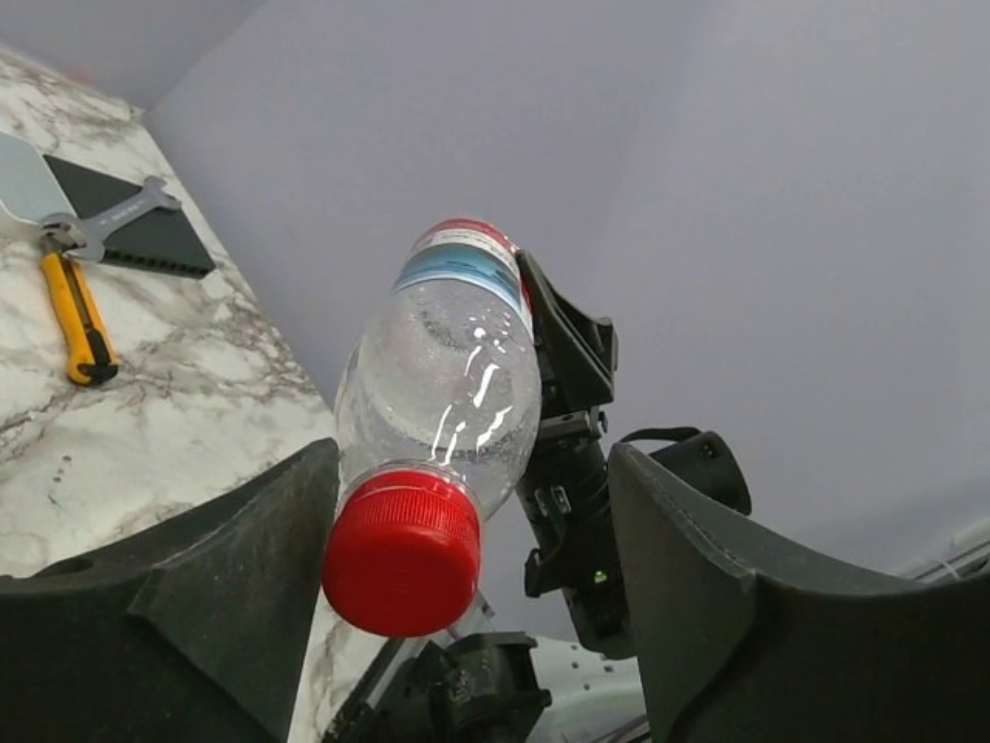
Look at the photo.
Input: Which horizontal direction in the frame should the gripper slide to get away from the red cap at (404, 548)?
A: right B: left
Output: A
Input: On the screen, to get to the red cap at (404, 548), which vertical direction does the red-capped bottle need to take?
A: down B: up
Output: A
